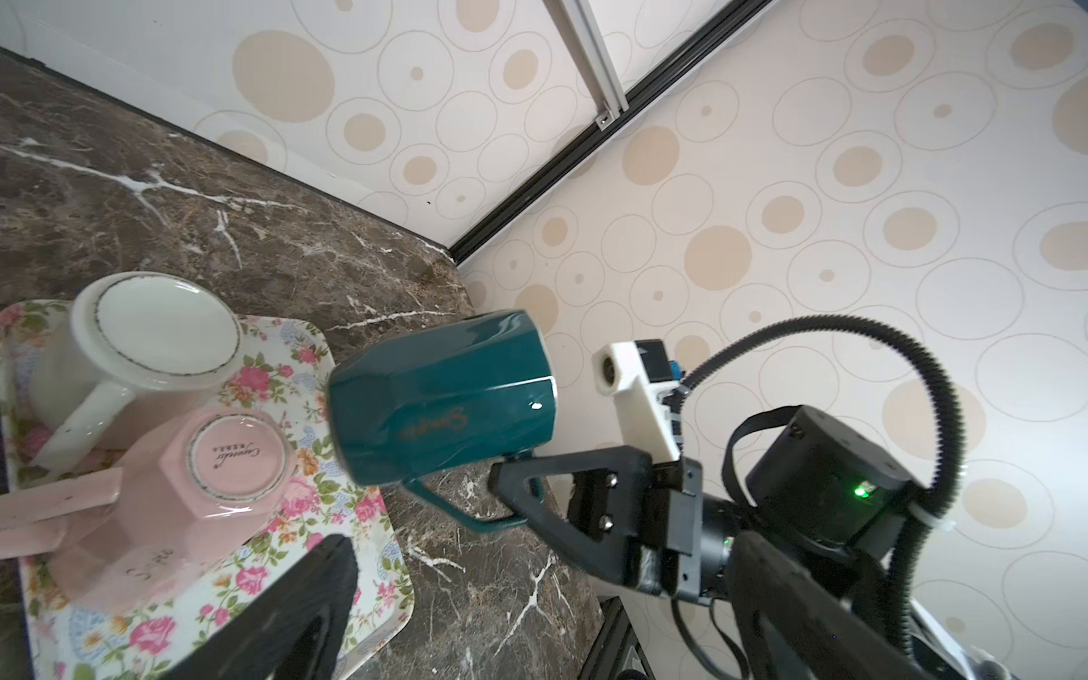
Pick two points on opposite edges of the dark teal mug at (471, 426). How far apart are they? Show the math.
Real size ≈ 10.7 cm
Edges: (338, 459), (556, 406)
Apparent size = √((556 − 338)² + (459 − 406)²) = 224 px
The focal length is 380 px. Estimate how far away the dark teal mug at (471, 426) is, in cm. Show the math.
Distance = focal length × real size / apparent size = 380 × 10.7 / 224 = 18.2 cm
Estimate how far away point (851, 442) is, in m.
0.216
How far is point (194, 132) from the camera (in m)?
0.450
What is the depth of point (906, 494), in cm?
19.9
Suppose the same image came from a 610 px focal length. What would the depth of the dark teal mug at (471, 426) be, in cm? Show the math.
Distance = focal length × real size / apparent size = 610 × 10.7 / 224 = 29.1 cm
